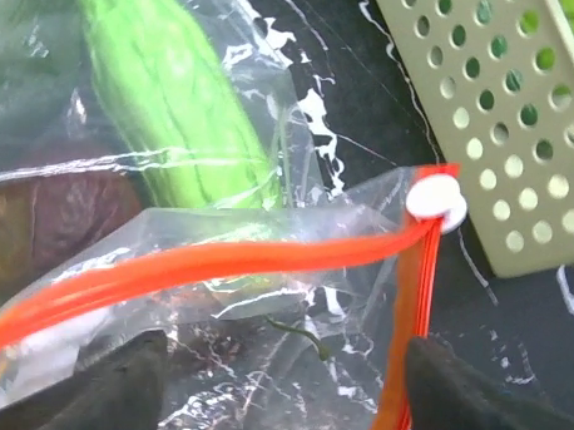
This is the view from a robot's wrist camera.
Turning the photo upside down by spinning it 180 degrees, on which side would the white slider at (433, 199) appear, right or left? left
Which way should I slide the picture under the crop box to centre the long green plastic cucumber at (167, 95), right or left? right
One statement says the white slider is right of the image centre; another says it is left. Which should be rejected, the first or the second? the second
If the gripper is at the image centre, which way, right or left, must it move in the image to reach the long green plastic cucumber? left
